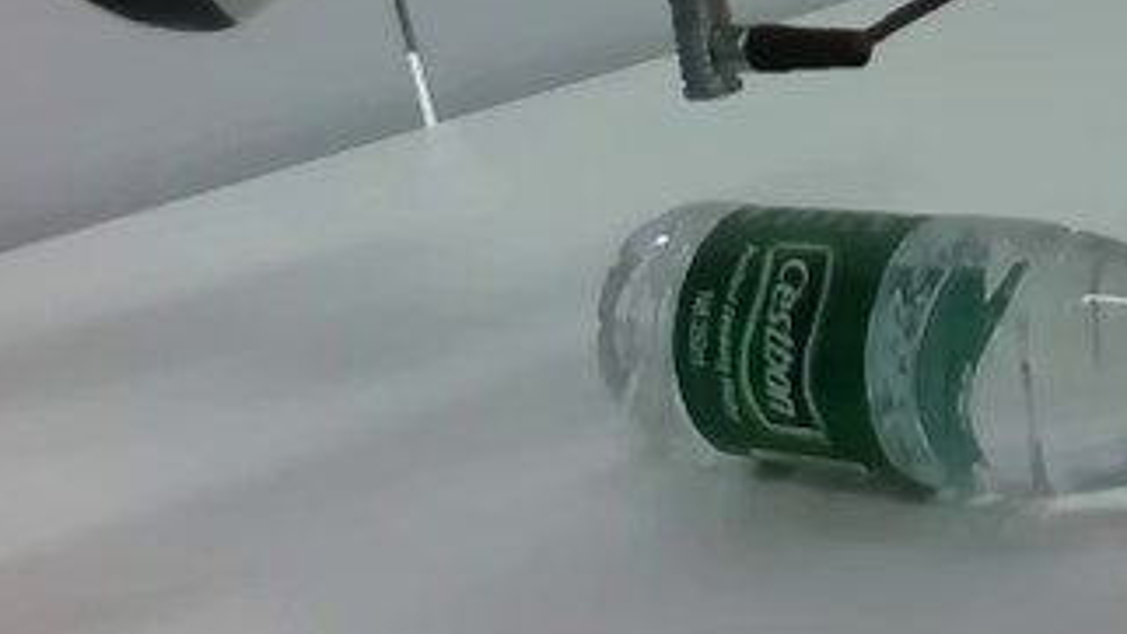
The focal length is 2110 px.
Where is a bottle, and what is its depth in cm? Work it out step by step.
Pixel: (932, 355)
Edges: (983, 496), (997, 224)
Size in the image = sqrt((997 - 983)**2 + (496 - 224)**2) = 272 px
Actual size ~ 5.8 cm
Depth = focal length * actual size / size in the image = 2110 * 5.8 / 272 = 45.0 cm
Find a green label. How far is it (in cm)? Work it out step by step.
Pixel: (782, 285)
Edges: (784, 455), (804, 211)
Size in the image = sqrt((804 - 784)**2 + (455 - 211)**2) = 245 px
Actual size ~ 5.5 cm
Depth = focal length * actual size / size in the image = 2110 * 5.5 / 245 = 47.4 cm
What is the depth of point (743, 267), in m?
0.481
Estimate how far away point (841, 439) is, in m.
0.463
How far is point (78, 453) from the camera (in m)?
0.608
